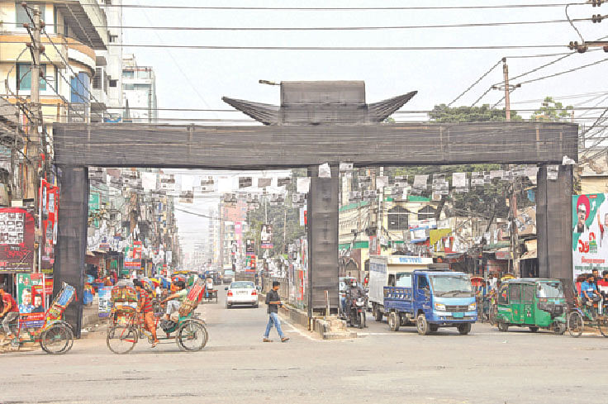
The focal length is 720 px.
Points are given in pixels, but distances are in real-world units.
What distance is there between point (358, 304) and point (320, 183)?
18.2 ft

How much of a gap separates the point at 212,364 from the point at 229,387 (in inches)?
148

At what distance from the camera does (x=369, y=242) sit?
209 ft

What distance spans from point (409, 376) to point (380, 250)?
158 feet

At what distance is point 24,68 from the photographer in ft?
146

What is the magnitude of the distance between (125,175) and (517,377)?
1897 centimetres

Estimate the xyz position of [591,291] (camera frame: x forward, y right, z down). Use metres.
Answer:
(25.52, 10.17, 3.16)

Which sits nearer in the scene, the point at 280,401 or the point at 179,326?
the point at 280,401

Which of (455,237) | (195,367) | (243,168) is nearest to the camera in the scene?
(195,367)

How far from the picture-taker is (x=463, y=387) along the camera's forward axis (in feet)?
36.9

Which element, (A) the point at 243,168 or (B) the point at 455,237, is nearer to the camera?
(A) the point at 243,168

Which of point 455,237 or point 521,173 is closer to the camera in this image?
point 521,173

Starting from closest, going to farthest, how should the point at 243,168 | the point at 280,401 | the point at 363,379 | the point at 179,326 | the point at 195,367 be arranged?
the point at 280,401 < the point at 363,379 < the point at 195,367 < the point at 179,326 < the point at 243,168

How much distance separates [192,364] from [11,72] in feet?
114

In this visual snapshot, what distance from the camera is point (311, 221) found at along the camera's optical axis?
25.8 metres

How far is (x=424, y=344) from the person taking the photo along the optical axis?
19.9 meters

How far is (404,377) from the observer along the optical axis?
1257cm

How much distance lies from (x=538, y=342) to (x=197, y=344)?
9474mm

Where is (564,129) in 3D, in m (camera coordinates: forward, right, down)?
(25.73, 9.32, -2.60)

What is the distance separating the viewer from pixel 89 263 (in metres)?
52.9

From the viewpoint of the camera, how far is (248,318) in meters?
34.8

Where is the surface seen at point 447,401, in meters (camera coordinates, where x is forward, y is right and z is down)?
(9.97, 1.98, 2.76)

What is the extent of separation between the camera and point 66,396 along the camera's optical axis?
10.8 m
